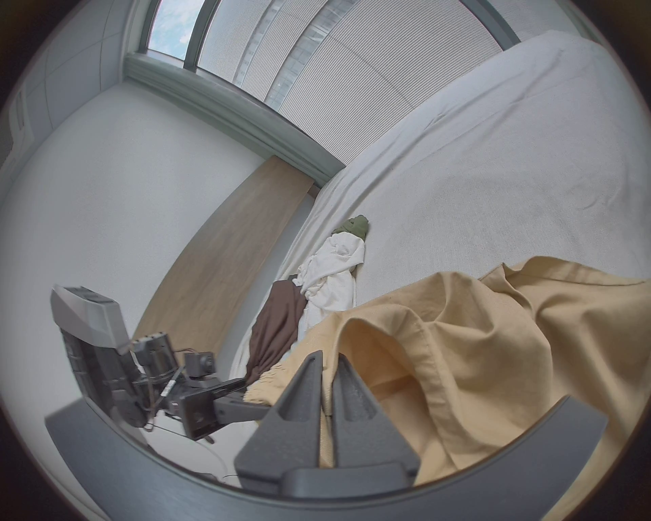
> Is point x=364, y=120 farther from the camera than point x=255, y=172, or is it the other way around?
point x=255, y=172
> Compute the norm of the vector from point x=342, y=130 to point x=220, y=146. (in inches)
35.3 inches
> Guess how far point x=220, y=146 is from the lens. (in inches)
41.4 inches
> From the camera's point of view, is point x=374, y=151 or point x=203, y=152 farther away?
point x=203, y=152
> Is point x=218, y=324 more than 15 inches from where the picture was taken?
yes
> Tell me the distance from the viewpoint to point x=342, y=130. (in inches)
39.6 inches
